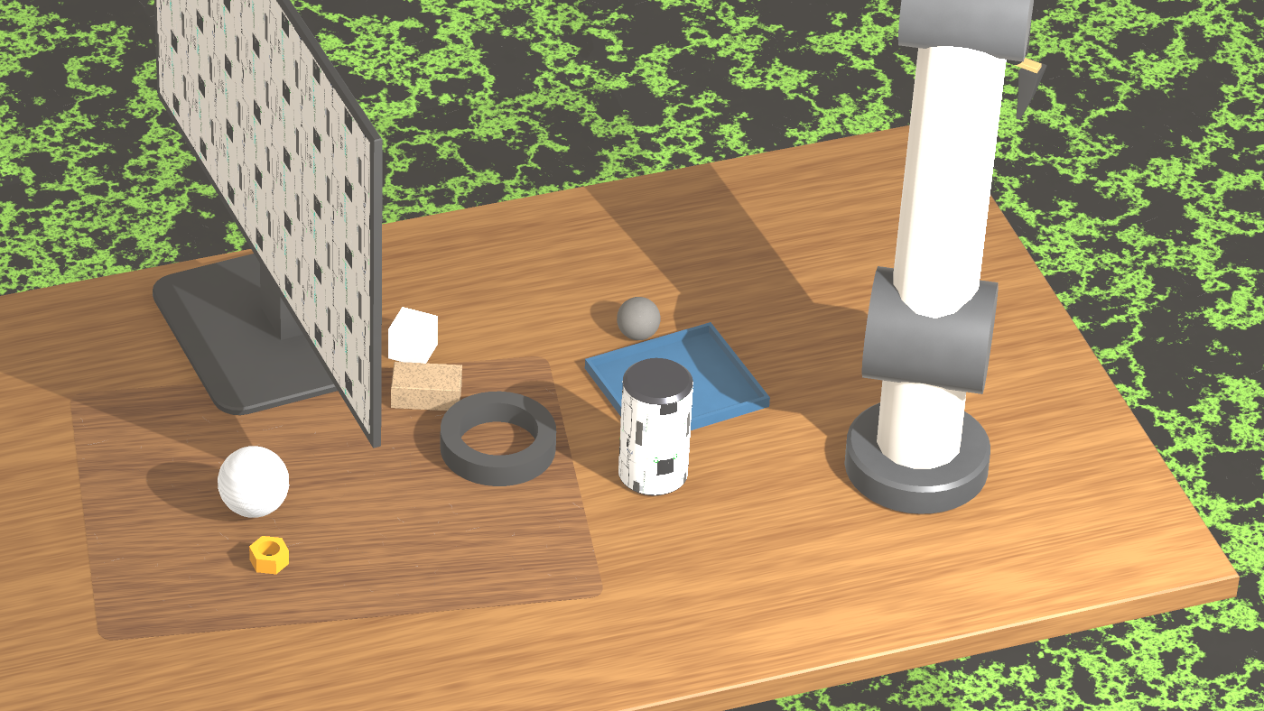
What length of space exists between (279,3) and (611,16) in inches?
83.49

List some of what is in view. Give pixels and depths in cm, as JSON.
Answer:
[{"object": "ball", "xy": [638, 318], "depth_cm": 461.7}, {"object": "box", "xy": [425, 385], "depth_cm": 453.9}]

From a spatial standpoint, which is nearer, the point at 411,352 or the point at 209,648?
the point at 209,648

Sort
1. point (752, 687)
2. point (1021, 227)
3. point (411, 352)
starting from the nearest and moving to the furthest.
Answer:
point (752, 687), point (411, 352), point (1021, 227)

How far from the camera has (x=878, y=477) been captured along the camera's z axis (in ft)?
14.610

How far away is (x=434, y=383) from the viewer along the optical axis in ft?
14.905

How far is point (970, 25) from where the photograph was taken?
13.783 feet

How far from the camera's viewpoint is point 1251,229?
6.099 meters

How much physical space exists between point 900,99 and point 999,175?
20.0 cm

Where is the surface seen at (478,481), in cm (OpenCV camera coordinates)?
(-14.6, 11.9, 447.3)

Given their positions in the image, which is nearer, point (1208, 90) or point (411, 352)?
point (411, 352)

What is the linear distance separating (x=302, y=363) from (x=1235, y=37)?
2204 mm

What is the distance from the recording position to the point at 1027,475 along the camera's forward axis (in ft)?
14.812

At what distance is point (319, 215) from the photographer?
171.33 inches

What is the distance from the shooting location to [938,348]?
4354 millimetres

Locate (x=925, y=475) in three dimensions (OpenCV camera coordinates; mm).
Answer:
(277, 113, 4456)

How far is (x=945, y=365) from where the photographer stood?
4.361 meters

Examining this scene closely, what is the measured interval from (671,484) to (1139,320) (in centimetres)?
161.2
